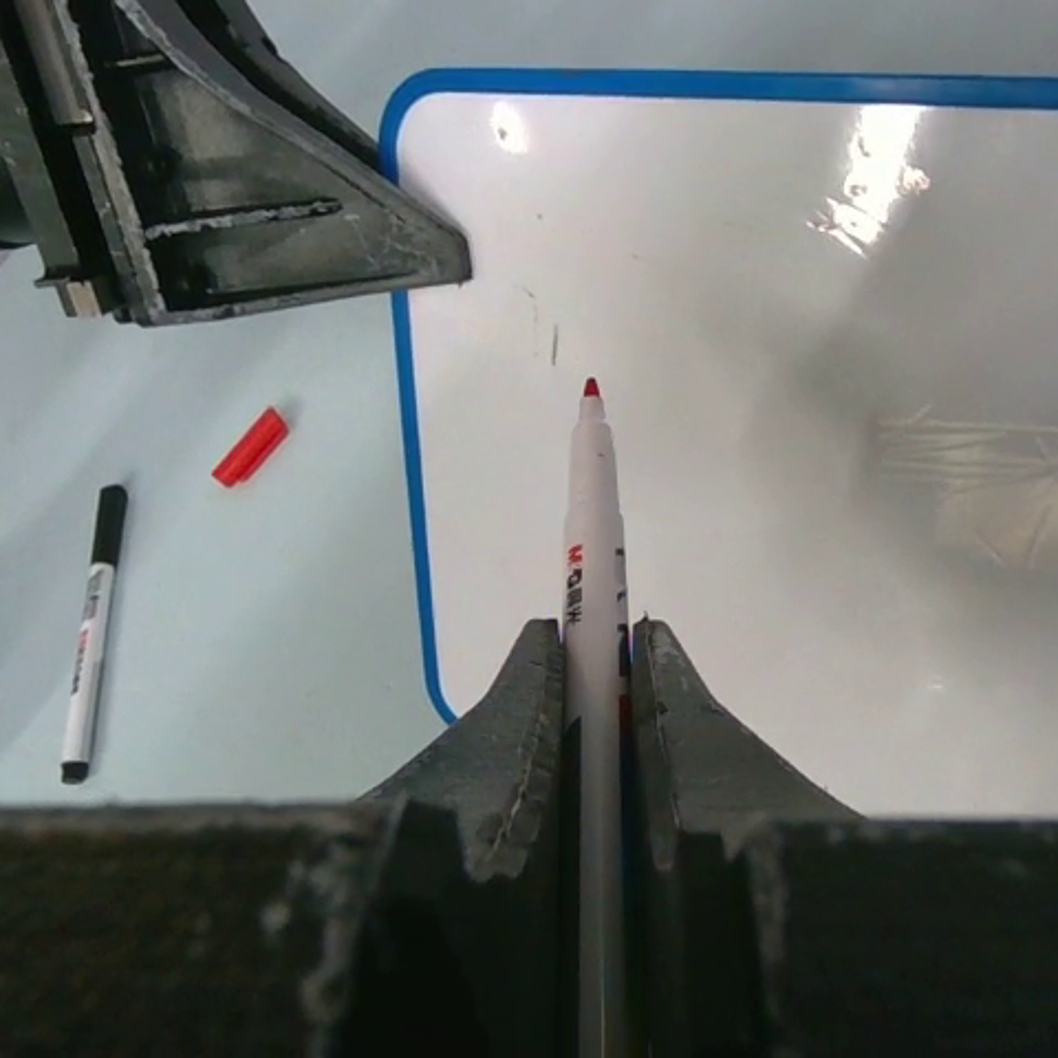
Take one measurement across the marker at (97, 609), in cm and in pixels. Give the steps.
Real size ≈ 14.0 cm
Endpoints: (72, 784), (115, 485)
Size in pixels = √((115 − 72)² + (784 − 485)²) = 302 px
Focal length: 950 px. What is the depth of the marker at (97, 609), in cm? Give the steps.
Depth = focal length × real size / size in pixels = 950 × 14.0 / 302 = 44.0 cm
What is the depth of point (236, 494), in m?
0.436
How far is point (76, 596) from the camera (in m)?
0.440
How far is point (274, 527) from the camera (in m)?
0.421
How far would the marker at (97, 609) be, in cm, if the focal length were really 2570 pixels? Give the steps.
Depth = focal length × real size / size in pixels = 2570 × 14.0 / 302 = 119.1 cm
